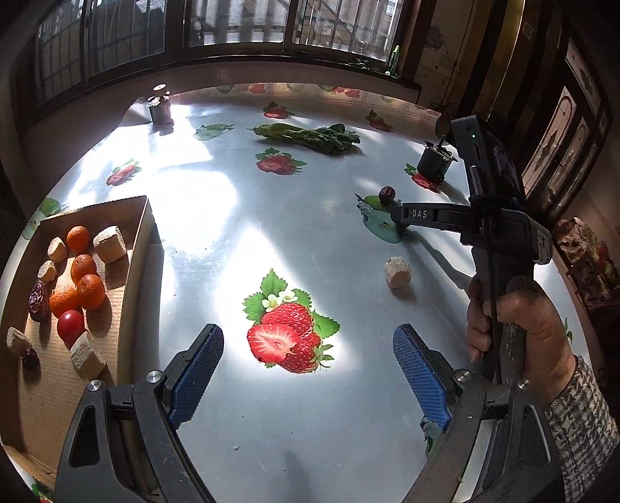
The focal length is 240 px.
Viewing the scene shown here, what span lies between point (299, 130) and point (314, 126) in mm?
104

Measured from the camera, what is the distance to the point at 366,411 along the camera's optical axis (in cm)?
15.0

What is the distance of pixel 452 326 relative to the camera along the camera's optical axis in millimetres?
206

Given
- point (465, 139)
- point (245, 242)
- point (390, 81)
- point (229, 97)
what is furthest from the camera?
point (390, 81)

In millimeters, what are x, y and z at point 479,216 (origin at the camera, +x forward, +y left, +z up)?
(133, -120, 31)

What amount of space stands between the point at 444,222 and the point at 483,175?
4.8 centimetres

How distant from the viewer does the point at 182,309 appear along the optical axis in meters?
0.18

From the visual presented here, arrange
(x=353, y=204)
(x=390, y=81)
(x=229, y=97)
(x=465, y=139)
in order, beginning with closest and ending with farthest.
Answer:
(x=465, y=139)
(x=353, y=204)
(x=229, y=97)
(x=390, y=81)

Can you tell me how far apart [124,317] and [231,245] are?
12.5cm

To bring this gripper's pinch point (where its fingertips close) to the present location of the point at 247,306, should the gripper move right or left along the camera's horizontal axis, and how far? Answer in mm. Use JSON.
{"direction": "left", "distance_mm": 51}

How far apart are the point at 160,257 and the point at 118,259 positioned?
53 mm

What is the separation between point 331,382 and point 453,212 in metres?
0.16

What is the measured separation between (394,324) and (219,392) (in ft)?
0.52

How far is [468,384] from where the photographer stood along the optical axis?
0.204 ft

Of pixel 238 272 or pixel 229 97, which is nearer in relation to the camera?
pixel 238 272

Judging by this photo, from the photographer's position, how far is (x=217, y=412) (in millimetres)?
135

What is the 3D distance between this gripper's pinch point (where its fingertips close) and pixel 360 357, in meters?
0.08

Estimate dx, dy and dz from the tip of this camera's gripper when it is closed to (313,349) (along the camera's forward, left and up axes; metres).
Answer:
(0.048, -0.004, -0.035)

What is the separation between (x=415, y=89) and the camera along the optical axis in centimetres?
100.5

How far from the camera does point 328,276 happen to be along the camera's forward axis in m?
0.22

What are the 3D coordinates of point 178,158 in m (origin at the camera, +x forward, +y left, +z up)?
(0.321, 0.213, 0.167)

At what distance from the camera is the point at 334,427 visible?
0.14m

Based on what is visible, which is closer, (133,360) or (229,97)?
(133,360)

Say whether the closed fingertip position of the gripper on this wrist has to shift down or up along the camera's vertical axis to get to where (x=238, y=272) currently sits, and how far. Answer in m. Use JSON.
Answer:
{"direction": "up", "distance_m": 0.024}

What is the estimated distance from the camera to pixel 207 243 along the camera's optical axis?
225mm

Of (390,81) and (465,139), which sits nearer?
(465,139)

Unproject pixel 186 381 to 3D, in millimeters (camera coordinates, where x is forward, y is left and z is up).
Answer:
(71, 45, -45)
